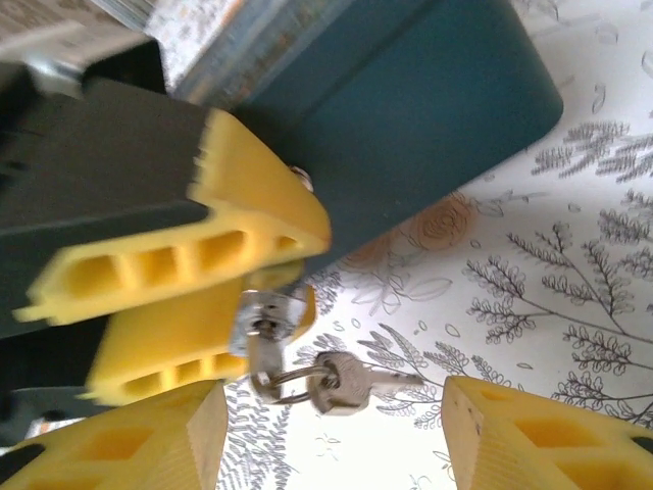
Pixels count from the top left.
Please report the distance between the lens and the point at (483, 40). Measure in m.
0.100 metres
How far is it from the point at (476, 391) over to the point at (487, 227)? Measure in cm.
9.8 centimetres
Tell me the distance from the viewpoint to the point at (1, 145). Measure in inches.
3.3 inches
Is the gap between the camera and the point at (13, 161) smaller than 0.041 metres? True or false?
False
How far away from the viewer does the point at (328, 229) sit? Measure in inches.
4.0 inches
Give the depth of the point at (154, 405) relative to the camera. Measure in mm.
77 millimetres
